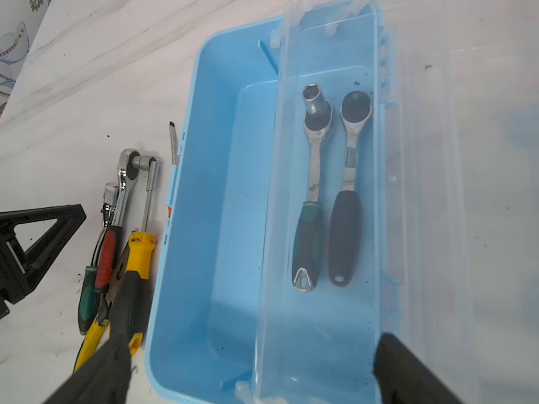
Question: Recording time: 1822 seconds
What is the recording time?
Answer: The recording time is 1822 seconds.

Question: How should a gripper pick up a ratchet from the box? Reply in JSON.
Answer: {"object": "ratchet", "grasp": "across the handle", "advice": "grip firmly and lift straight up, clear of the box sides"}

Question: Compute the distance along the gripper's forward axis from the finger tips to the dark-handled ratchet near column 346, row 185.
Answer: Around 6.0in

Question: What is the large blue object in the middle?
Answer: A plastic storage box

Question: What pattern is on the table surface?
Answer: Marble-like grey veins

Question: The dark-handled ratchet near column 346, row 185 - right of the hand or not?
Answer: Yes

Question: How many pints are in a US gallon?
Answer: There are 8 US pints in a US gallon.

Question: In the left-right direction, how far is the green-handled ratchet near column 310, row 185 from the fingers?
Answer: Right: 2.1in

